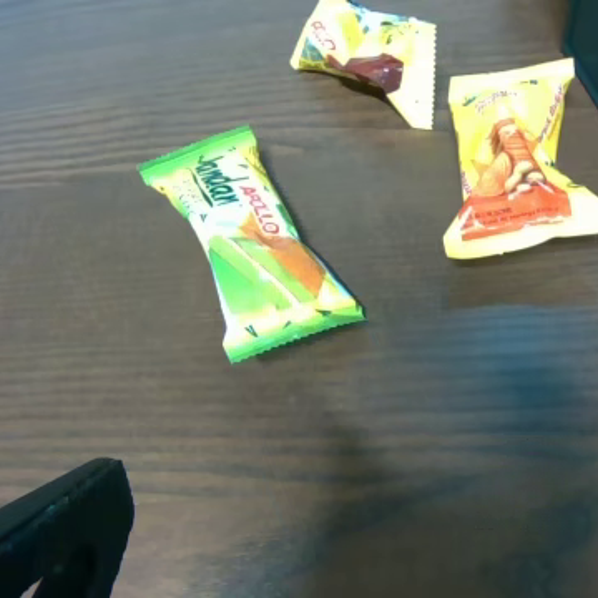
Prompt: For the green packet at pixel (x=286, y=299), what's the left/right correction for the gripper?
Response: left: 3.3 cm

Prompt: How far must the jaws travel forward to reach the level of the crinkly yellow snack packet at pixel (x=371, y=47)?
Response: about 24.9 cm

Prompt: Homework: given the wrist camera view, must the robot's hand move up or down to point directly at the crinkly yellow snack packet at pixel (x=371, y=47)?
Response: up

